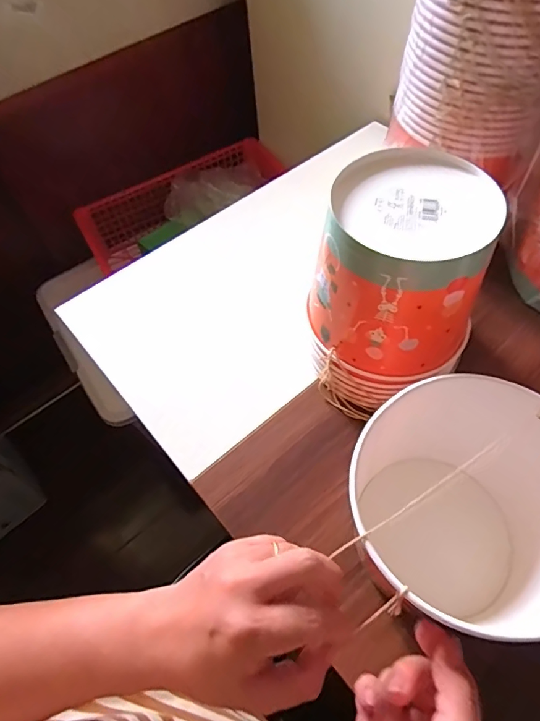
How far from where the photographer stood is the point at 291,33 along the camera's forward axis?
1.019 meters

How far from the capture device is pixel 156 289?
2.055 ft

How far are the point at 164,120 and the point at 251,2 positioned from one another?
11.66 inches

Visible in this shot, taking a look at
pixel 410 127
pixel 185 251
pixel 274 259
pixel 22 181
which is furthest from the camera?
pixel 22 181

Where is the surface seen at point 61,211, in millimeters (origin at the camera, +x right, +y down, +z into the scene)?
(-481, -343, 1049)

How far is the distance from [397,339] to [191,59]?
932 millimetres

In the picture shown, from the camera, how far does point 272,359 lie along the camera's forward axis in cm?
77.3

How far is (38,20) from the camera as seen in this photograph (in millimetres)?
874

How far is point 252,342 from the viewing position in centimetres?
74.8

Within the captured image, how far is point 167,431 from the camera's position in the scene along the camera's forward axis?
2.360 ft

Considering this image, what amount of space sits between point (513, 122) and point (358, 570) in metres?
0.429

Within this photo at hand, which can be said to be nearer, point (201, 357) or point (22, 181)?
point (201, 357)

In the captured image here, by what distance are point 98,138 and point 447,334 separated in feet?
2.929

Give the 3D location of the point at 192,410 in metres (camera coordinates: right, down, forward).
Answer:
(-0.126, 0.082, 0.737)

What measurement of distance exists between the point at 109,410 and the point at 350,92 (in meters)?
0.957

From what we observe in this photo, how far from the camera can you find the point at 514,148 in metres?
0.433

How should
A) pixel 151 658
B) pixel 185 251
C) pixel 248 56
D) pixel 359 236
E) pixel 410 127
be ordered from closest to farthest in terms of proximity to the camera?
pixel 151 658 < pixel 359 236 < pixel 410 127 < pixel 185 251 < pixel 248 56

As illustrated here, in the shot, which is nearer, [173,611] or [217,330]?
[173,611]

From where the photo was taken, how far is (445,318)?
0.366m

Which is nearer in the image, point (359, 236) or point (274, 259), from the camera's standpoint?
point (359, 236)

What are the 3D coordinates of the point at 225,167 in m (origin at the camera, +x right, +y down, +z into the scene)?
(-0.110, -0.471, 1.112)

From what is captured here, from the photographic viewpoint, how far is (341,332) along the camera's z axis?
0.408 meters

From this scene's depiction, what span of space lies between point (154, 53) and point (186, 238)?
57.1 cm
